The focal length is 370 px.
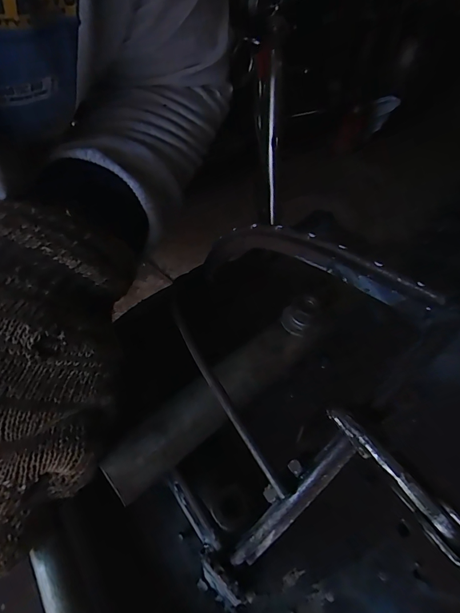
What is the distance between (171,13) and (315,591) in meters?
0.34

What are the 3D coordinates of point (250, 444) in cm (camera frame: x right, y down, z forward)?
(0.9, 6.0, 16.4)

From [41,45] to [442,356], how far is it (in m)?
0.33

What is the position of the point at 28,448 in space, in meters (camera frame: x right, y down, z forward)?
(-0.091, 0.064, 0.173)

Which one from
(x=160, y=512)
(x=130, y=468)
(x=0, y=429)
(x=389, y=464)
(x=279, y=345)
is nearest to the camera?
(x=389, y=464)

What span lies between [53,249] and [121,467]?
0.368 feet

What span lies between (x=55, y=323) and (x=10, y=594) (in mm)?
137

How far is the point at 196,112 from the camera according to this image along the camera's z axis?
27.4 cm

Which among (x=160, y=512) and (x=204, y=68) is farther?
(x=204, y=68)

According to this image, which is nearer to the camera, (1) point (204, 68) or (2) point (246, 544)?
(2) point (246, 544)

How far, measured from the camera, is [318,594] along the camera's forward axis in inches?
7.99

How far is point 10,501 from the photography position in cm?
17.7

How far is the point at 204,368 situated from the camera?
192 millimetres

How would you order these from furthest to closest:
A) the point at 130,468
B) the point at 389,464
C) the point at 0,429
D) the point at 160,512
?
the point at 160,512
the point at 130,468
the point at 0,429
the point at 389,464

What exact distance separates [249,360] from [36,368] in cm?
12.3

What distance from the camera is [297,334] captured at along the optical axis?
0.817 ft

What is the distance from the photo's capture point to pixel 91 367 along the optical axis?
0.18 m

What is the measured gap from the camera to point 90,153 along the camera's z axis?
0.692 feet

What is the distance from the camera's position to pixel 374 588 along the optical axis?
0.21 meters

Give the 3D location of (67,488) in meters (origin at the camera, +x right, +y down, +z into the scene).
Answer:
(-0.079, 0.089, 0.186)

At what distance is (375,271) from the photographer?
19.1 centimetres
